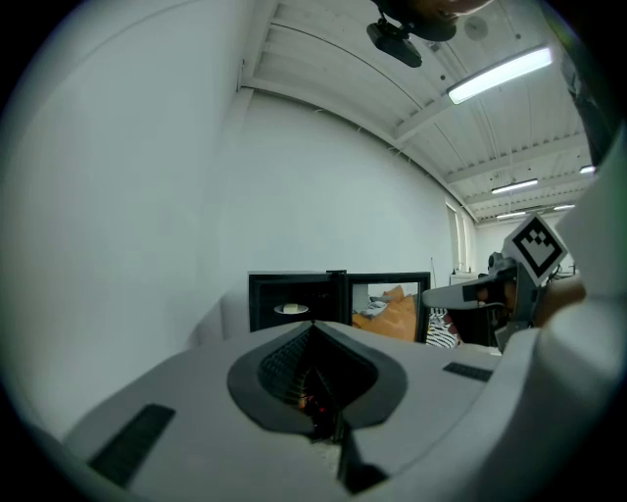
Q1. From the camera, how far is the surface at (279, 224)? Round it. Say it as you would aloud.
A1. one hundred seven centimetres

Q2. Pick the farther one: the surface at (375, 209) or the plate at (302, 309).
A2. the surface at (375, 209)

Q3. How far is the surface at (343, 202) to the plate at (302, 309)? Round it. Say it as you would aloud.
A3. one hundred six centimetres

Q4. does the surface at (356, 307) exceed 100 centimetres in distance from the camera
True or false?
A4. false

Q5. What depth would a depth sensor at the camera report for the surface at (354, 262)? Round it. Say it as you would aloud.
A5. one hundred thirty-three centimetres

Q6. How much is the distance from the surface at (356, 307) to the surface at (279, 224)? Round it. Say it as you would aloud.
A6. seventy-eight centimetres

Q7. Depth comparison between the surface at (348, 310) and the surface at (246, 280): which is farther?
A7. the surface at (246, 280)

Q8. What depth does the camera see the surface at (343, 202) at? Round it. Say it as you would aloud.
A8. one hundred thirty-four centimetres

